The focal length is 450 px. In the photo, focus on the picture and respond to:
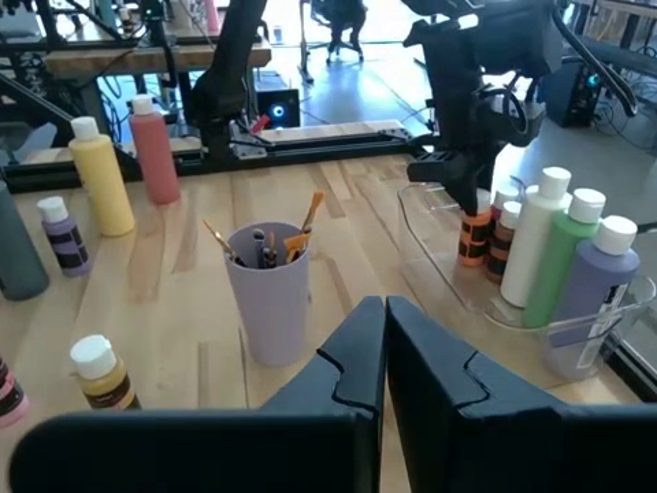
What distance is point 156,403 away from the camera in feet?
1.36

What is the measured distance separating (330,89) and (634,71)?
89.63 inches

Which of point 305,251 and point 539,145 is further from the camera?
point 539,145

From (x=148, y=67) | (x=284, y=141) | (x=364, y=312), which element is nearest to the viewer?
(x=364, y=312)

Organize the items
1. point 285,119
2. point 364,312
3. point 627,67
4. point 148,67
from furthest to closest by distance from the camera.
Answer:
point 627,67
point 285,119
point 148,67
point 364,312

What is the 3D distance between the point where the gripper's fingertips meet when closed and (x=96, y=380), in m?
0.32

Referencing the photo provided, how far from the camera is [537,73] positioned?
0.41 meters

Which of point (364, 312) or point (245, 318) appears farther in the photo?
point (245, 318)

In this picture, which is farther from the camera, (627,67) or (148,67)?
(627,67)

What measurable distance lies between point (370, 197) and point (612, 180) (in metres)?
2.39

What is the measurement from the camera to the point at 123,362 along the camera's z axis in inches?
17.92

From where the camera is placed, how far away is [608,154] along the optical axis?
2.76 metres

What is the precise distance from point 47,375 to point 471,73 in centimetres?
51.8

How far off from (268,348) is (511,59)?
35.7 centimetres

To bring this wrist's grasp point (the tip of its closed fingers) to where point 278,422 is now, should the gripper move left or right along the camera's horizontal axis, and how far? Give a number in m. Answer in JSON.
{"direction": "left", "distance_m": 0.020}

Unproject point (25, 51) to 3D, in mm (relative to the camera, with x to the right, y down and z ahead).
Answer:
(-1042, -671, 1555)

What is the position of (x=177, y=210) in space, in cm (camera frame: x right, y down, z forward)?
(-23.4, -5.7, 70.0)

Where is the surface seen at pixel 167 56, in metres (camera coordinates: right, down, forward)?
(-0.552, -0.653, 1.539)

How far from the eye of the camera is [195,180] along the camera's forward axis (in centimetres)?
79.0

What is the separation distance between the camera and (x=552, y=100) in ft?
10.36

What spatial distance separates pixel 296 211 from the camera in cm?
69.2

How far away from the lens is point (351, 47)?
446.8cm

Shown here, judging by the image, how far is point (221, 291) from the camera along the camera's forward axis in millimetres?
543

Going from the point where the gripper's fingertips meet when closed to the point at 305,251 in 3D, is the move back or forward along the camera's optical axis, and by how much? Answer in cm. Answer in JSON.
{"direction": "forward", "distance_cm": 27.4}

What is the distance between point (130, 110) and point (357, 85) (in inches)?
137.87

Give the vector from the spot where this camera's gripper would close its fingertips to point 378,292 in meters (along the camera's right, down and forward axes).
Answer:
(0.045, 0.038, 0.426)

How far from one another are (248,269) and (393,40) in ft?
16.48
